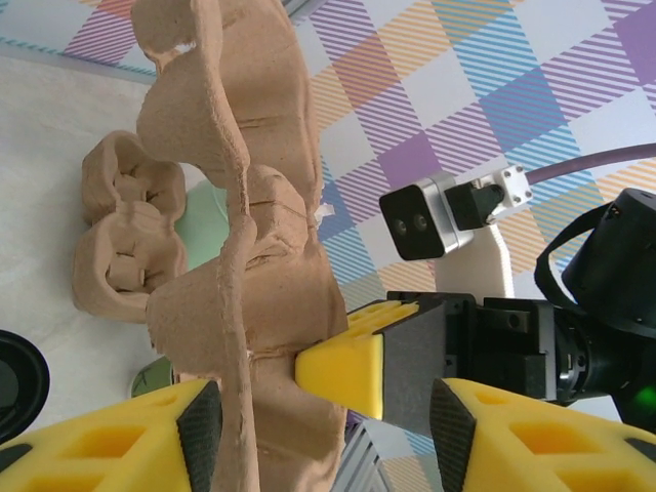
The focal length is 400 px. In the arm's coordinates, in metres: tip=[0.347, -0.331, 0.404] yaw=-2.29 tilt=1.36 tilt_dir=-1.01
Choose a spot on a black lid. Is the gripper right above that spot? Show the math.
Black lid: pixel (24, 368)
Where the gripper would land: left of the image
Error right in the image ≈ 0.023 m
Error up in the image ≈ 0.113 m
Image right, in the arm's axes = (cos(yaw), sin(yaw)) = (cos(-2.29), sin(-2.29)) = (-0.659, -0.752)
Image up, in the arm's axes = (-sin(yaw), cos(yaw)) = (0.752, -0.659)
Move = error right * image right + error up * image up = 0.023 * (-0.659, -0.752) + 0.113 * (0.752, -0.659) = (0.070, -0.092) m
New position = tip + move = (0.347, -0.331) + (0.070, -0.092) = (0.417, -0.423) m
Length of the move = sqrt(0.070^2 + (-0.092)^2) = 0.116 m
Lined up (within 0.02 m)? 0.116 >= 0.02, so no
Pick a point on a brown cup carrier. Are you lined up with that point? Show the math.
Brown cup carrier: pixel (130, 251)
Where the gripper would land: left of the image
Error right in the image ≈ 0.062 m
Error up in the image ≈ 0.268 m
Image right, in the arm's axes = (cos(yaw), sin(yaw)) = (cos(-2.29), sin(-2.29)) = (-0.659, -0.752)
Image up, in the arm's axes = (-sin(yaw), cos(yaw)) = (0.752, -0.659)
Move = error right * image right + error up * image up = 0.062 * (-0.659, -0.752) + 0.268 * (0.752, -0.659) = (0.161, -0.223) m
New position = tip + move = (0.347, -0.331) + (0.161, -0.223) = (0.508, -0.554) m
Length of the move = sqrt(0.161^2 + (-0.223)^2) = 0.275 m
Lined up (within 0.02 m)? 0.275 >= 0.02, so no
